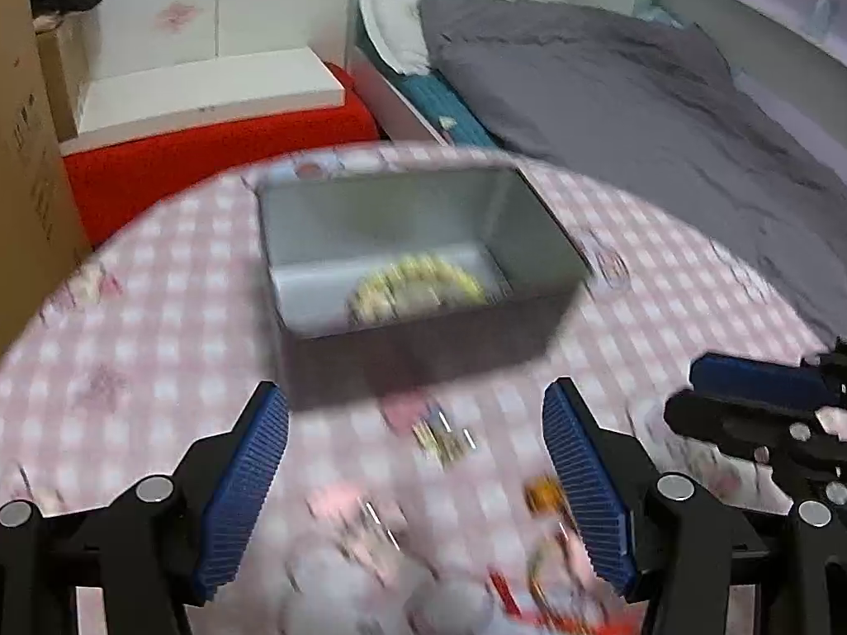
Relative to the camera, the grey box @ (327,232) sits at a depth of 27.3 cm.
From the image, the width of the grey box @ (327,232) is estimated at 10.9 cm.
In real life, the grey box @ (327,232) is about 16.4 cm long.
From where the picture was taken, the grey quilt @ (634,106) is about 102.8 cm away.
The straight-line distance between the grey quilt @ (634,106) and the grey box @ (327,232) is 97.8 cm.
